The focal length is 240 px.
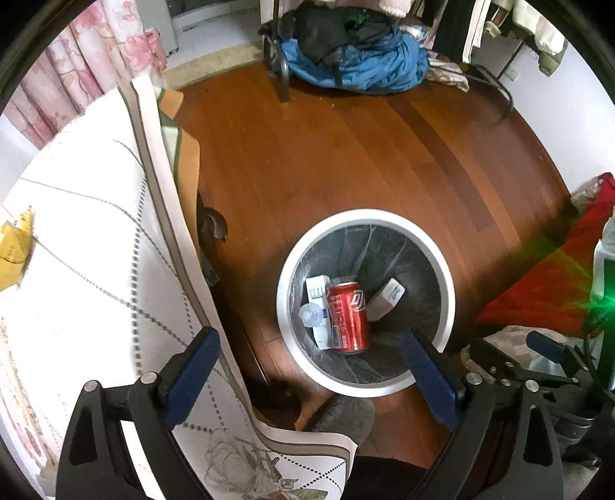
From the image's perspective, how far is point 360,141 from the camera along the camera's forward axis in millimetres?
667

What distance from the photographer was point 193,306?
0.184 metres

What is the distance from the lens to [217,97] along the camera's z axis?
2.277ft

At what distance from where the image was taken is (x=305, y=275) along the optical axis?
373 millimetres

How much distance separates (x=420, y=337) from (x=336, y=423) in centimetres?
44.7

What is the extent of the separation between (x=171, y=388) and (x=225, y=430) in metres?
0.097

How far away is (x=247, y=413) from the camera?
0.203m

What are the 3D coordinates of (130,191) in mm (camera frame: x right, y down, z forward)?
(-135, -53, 135)

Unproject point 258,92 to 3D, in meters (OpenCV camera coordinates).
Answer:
(-0.191, -0.632, 0.704)

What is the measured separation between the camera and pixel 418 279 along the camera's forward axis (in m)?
0.347

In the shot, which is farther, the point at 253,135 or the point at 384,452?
the point at 253,135

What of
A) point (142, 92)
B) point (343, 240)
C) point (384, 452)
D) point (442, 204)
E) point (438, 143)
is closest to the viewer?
point (142, 92)

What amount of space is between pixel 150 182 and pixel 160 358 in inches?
5.87

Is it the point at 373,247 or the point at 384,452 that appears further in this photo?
the point at 384,452

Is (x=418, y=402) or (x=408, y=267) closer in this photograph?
(x=408, y=267)

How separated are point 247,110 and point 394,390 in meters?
0.868

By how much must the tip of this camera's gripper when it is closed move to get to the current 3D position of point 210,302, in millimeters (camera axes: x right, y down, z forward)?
(-96, 5, 84)

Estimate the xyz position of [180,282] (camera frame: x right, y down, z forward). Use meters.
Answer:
(-0.106, 0.017, 0.172)

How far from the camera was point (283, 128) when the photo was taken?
0.662 meters

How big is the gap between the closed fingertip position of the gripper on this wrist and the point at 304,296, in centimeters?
27.7

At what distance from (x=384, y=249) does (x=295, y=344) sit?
0.208m

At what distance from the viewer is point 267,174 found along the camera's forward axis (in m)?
0.618

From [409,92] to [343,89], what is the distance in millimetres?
320

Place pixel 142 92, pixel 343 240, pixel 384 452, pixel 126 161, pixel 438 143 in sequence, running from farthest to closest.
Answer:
pixel 438 143
pixel 384 452
pixel 343 240
pixel 142 92
pixel 126 161

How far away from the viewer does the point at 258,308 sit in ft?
1.755

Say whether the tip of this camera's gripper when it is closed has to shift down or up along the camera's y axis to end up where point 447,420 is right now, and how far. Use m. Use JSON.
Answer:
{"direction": "down", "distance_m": 0.019}

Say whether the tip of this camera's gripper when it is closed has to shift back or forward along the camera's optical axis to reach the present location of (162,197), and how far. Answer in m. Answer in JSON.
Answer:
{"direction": "forward", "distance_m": 0.051}
